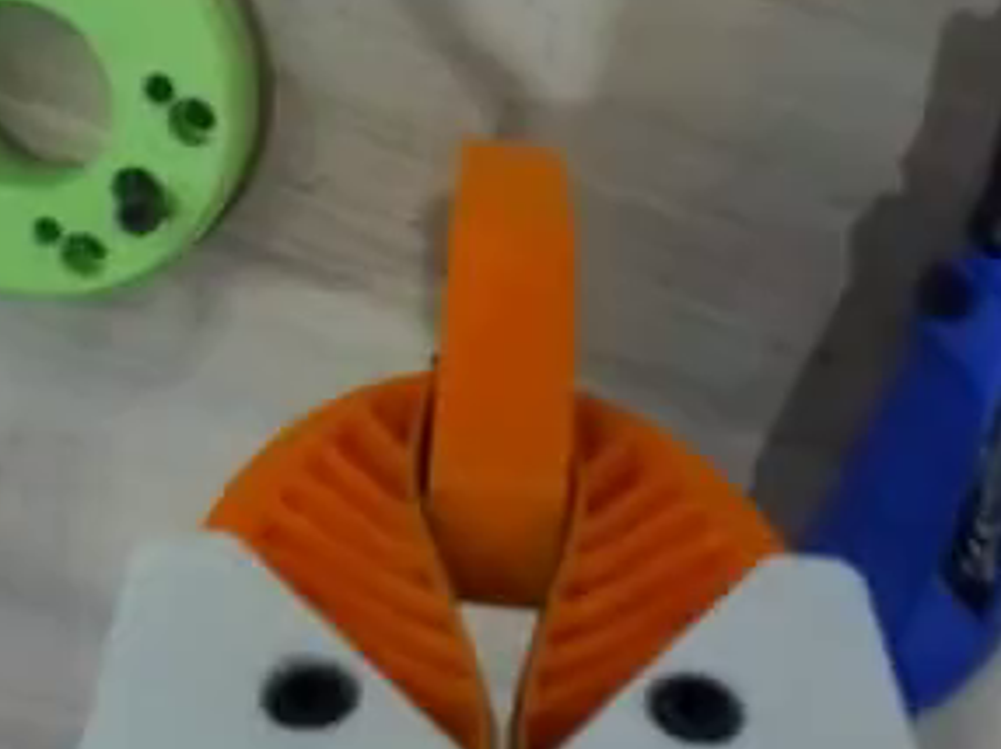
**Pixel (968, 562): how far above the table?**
4.2 cm

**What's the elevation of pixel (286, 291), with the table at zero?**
0.0 cm

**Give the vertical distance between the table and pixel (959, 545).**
4.1 cm

